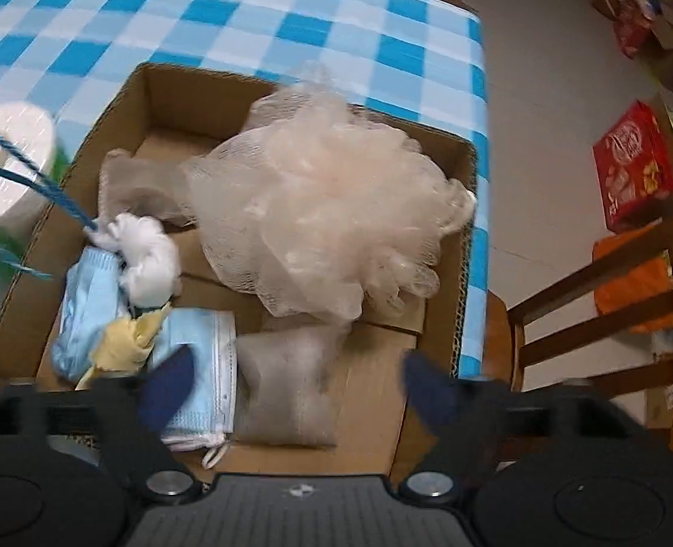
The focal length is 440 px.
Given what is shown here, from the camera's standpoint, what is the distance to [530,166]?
1429 mm

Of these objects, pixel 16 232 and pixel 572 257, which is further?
pixel 572 257

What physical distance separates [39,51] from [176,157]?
24.8cm

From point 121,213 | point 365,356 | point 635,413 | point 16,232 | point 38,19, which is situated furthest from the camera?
point 635,413

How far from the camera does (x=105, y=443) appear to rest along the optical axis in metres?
0.068

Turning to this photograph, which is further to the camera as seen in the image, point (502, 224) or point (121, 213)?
point (502, 224)

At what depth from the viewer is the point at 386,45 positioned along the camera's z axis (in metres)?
0.431

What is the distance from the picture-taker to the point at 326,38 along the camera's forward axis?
420mm

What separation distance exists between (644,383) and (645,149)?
1.197 meters

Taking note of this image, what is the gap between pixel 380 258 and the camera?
21.2 centimetres

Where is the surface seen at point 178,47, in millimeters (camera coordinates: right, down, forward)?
(-156, -227, 381)

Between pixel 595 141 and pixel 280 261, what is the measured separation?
1.863m

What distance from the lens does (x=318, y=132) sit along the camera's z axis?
216 mm

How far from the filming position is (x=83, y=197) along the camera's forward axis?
0.254 meters

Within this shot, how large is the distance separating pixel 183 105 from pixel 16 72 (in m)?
0.238

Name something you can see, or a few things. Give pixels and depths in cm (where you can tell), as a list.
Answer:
- white cloth wad (147, 255): 23.7 cm
- cardboard box (452, 281): 26.2 cm
- yellow scrap (127, 338): 20.9 cm
- paper roll (30, 133): 20.8 cm
- peach mesh bath pouf (316, 201)
- beige lace sachet (287, 391)

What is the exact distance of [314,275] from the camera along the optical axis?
207mm

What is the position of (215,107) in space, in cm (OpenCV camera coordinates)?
(-8.7, -12.1, 29.8)
